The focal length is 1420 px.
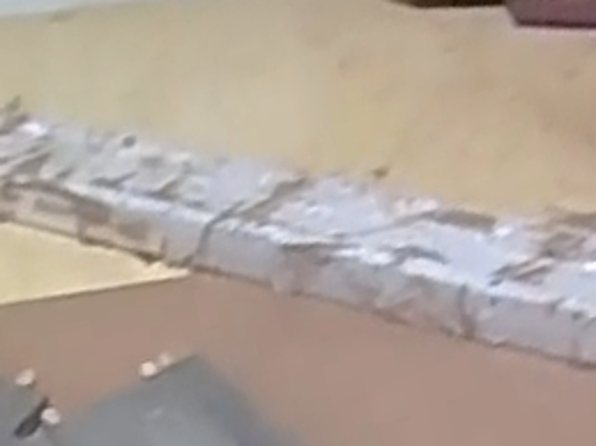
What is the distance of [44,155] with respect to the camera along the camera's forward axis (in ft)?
3.257

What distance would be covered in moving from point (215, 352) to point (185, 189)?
141 millimetres

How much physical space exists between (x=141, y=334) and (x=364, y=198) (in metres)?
0.167

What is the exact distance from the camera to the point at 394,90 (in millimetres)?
1114

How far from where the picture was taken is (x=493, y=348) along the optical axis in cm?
83.2

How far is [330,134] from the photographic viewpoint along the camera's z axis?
1.085 m

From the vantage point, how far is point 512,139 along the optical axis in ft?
3.409

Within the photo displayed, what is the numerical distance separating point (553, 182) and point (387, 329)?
21.1 cm

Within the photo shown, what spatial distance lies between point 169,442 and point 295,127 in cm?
39.1

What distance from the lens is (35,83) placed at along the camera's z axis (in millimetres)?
1205

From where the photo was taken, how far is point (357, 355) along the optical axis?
0.834m

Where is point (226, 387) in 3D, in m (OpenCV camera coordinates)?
(-0.041, 0.094, 0.812)

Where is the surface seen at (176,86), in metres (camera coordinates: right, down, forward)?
(-0.099, -0.111, 1.180)

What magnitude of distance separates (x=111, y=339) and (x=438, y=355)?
0.199m

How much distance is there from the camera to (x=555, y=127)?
1.045 m

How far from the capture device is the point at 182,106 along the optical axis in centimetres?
115.3

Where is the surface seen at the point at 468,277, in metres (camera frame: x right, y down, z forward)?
(0.100, 0.032, 0.830)
